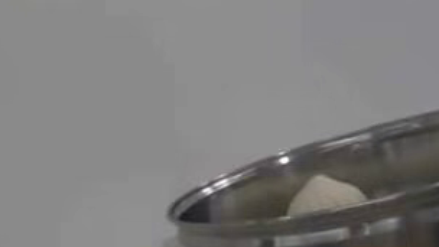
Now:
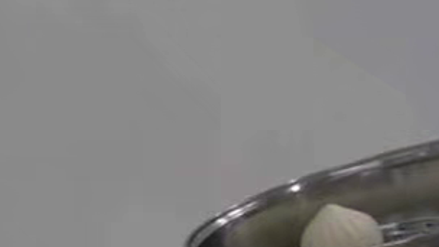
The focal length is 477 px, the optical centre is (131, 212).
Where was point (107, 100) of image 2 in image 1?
[95, 70]
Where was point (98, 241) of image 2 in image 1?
[83, 215]
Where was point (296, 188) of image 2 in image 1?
[285, 160]
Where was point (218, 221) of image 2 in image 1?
[204, 191]
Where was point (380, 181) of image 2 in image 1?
[370, 154]
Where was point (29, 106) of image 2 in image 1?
[15, 73]
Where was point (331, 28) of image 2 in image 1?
[326, 4]
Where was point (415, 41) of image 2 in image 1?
[410, 21]
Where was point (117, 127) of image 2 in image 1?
[105, 98]
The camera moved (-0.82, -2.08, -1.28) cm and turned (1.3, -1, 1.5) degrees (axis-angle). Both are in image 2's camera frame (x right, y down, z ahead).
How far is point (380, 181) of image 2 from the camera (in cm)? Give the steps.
In image 1: (370, 154)
Lens distortion: small
With the camera's turn undone = (370, 154) rotated by (-1.3, 1, -1.5) degrees = (378, 158)
Disparity in y = 158 − 181 = -23 px
Pixels from centre = 158 − 212 = -54 px
Depth = (focal length × move down − pixels from centre × move ahead) ÷ disparity = (477 × (-2.08) − (-54) × (-1.28)) ÷ (-23) = (-992.16 − 69.12) ÷ (-23) = -1061.28 ÷ (-23) = 46.1 cm
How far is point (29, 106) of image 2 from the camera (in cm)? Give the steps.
In image 1: (15, 73)
Lens distortion: small
With the camera's turn undone = (15, 73) rotated by (-1.3, 1, -1.5) degrees = (21, 88)
Disparity in y = 88 − 106 = -18 px
Pixels from centre = 88 − 212 = -124 px
Depth = (focal length × move down − pixels from centre × move ahead) ÷ disparity = (477 × (-2.08) − (-124) × (-1.28)) ÷ (-18) = (-992.16 − 158.72) ÷ (-18) = -1150.88 ÷ (-18) = 63.9 cm
